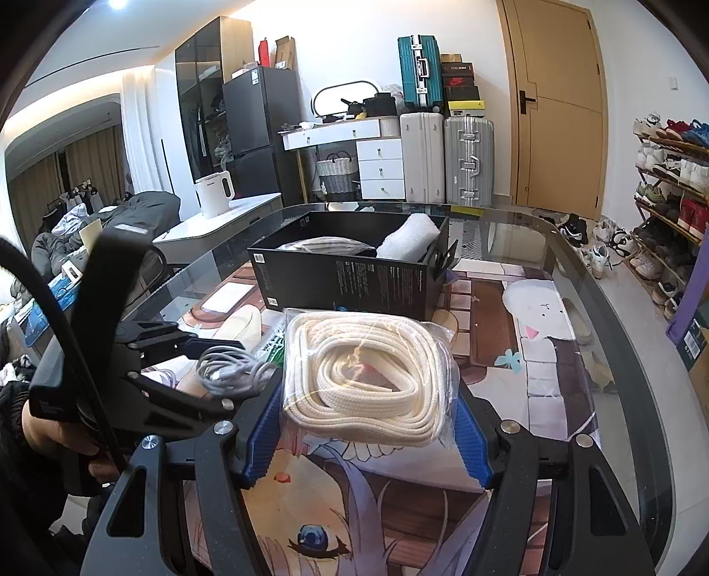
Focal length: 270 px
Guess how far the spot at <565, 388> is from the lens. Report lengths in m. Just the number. 0.166
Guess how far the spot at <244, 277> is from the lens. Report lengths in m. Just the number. 0.364
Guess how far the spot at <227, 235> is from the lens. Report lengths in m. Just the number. 1.051
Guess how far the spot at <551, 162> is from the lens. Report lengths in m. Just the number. 1.677
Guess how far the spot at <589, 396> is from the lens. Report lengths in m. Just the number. 0.154
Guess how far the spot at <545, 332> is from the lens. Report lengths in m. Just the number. 0.220
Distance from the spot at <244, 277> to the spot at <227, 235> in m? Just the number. 0.858
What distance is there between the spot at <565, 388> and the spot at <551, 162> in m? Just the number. 2.431
